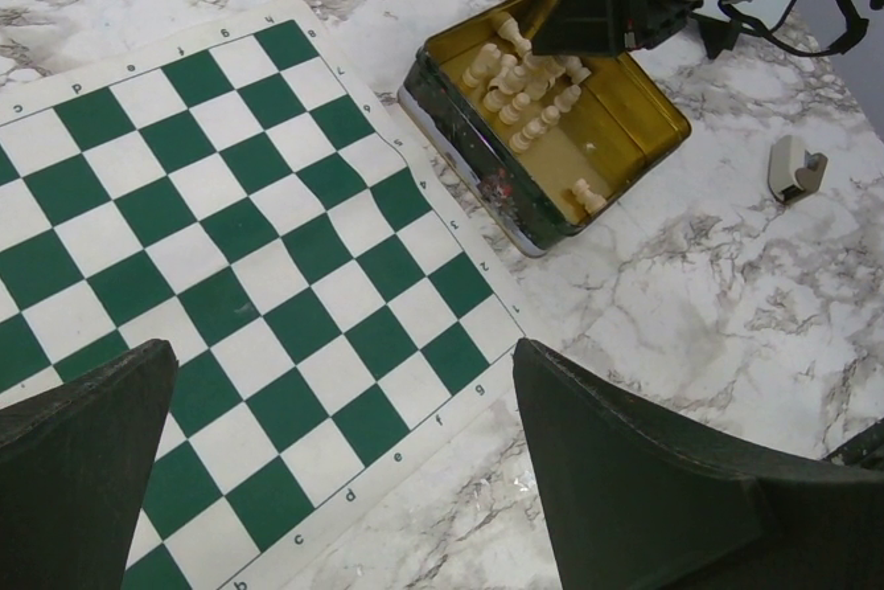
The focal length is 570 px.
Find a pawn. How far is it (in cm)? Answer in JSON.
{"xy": [510, 113], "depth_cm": 45.4}
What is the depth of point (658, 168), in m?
0.50
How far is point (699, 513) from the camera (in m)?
0.07
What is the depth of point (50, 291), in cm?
32.1
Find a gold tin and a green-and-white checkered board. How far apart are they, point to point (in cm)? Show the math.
Gold tin: pixel (623, 127), depth ≈ 49.5 cm
Green-and-white checkered board: pixel (188, 199), depth ≈ 36.3 cm
Offset in the image plane ≈ 34.5 cm
Depth offset = 49.5 − 36.3 = 13.2 cm
Total distance = √(offset in the image plane² + depth offset²) = √(34.5² + 13.2²) = 36.9 cm
